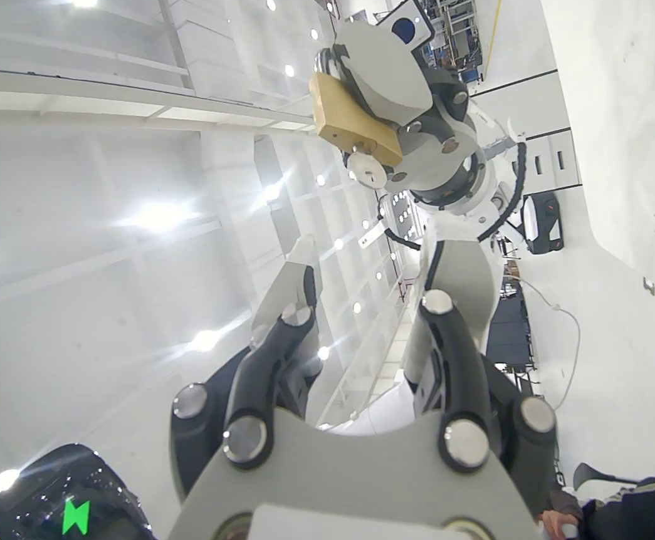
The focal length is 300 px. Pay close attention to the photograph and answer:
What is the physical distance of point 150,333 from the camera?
3139 mm

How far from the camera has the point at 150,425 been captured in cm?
315.0

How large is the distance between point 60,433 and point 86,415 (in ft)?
0.708

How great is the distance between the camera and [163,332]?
3.200m

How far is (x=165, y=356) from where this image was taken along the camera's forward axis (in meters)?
3.280

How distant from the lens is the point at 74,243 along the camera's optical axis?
101.41 inches

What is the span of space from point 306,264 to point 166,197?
366.6 centimetres

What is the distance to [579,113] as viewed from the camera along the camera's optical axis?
0.377 m

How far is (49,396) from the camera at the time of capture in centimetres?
245.6

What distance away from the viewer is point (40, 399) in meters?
2.401

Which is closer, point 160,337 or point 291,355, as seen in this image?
point 291,355

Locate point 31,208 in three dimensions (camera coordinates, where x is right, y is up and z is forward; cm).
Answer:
(-235.2, 47.6, 230.7)

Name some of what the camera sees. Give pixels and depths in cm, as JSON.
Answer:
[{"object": "key", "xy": [366, 170], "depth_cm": 12.8}]

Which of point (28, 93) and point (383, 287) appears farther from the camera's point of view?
point (383, 287)

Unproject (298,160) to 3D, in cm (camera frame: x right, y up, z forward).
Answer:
(-48.7, 185.9, 500.2)

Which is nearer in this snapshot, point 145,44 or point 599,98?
point 599,98

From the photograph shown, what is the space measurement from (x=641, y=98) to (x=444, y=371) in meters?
0.352

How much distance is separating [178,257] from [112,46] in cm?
216.1
